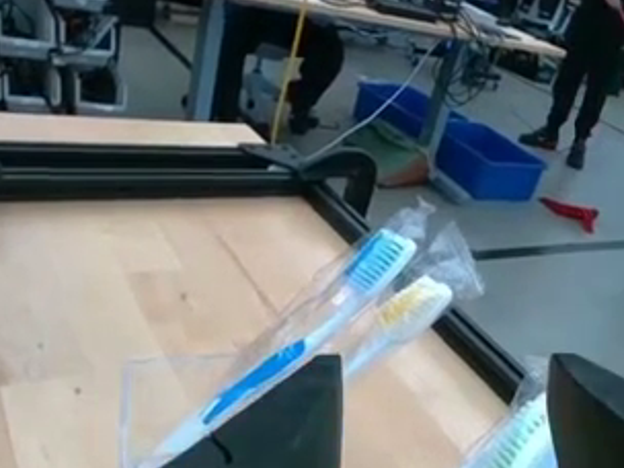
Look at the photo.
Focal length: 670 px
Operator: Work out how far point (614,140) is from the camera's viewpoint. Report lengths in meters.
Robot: 4.763
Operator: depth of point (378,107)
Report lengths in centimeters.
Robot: 336.4
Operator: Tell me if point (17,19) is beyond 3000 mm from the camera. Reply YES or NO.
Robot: NO
